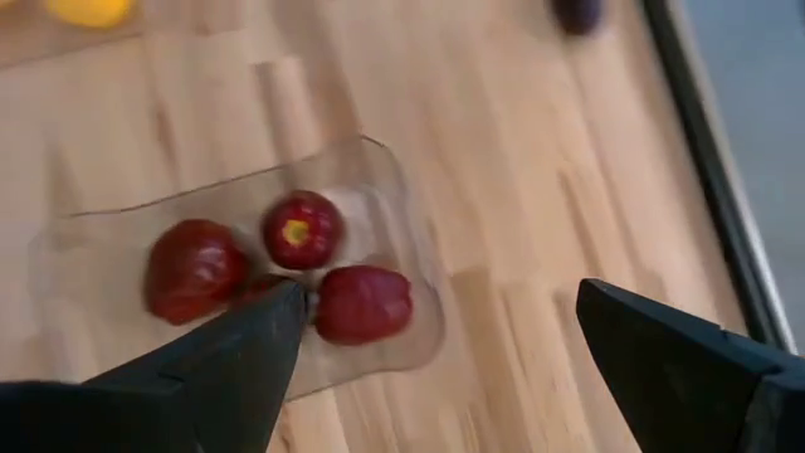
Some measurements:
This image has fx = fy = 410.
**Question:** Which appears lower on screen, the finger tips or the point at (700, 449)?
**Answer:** The point at (700, 449).

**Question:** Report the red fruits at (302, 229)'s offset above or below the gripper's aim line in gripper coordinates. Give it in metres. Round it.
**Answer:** 0.05 m down.

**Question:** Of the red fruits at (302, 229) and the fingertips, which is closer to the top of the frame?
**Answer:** The red fruits at (302, 229).

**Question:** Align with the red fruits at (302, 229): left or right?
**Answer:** Left.

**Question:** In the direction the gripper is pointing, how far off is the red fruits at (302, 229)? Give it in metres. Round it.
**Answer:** 0.19 m.

